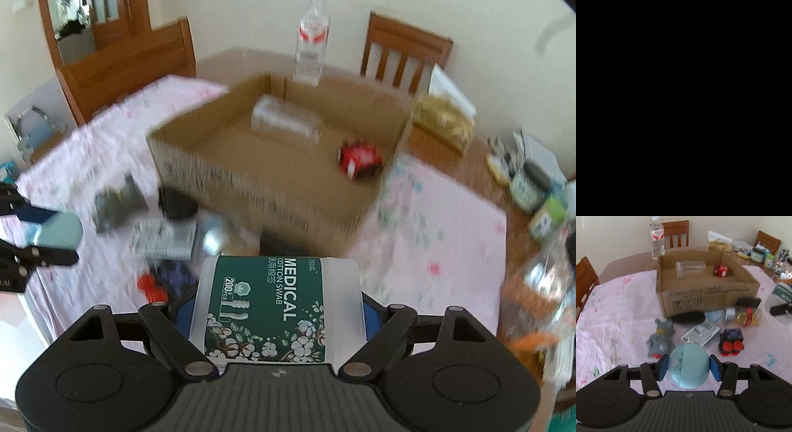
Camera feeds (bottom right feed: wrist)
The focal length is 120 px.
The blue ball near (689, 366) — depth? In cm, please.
About 12.3 cm
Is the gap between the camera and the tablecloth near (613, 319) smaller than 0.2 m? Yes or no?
No
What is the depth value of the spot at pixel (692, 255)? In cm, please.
About 41.0 cm
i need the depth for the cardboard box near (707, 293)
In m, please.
About 0.257 m
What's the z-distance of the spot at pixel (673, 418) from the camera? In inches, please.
About 1.7 in
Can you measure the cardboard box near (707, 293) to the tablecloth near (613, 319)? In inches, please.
About 9.9 in
